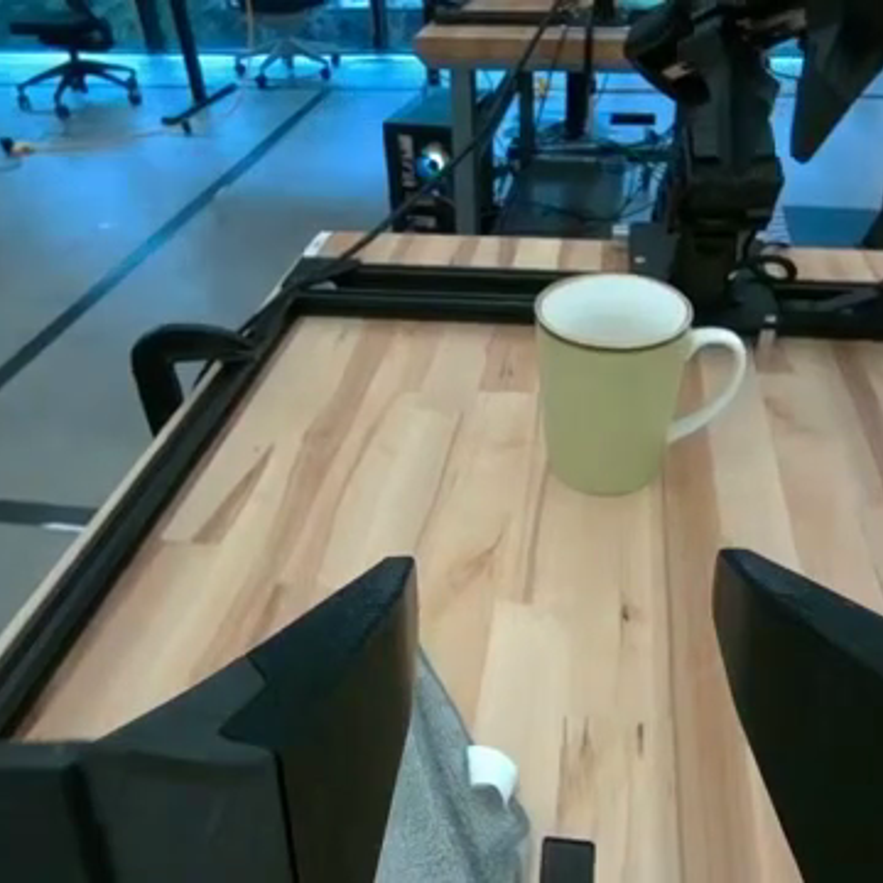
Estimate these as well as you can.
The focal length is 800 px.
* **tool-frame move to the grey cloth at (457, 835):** Left by 2.4 cm, down by 21.4 cm, forward by 16.4 cm.
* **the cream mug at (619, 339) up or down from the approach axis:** Down.
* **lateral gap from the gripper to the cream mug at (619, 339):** Right by 6.8 cm.
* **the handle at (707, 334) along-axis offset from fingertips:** 38.9 cm.
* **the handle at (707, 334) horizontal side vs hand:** Right.
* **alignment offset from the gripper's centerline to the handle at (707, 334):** Right by 12.3 cm, down by 4.5 cm.
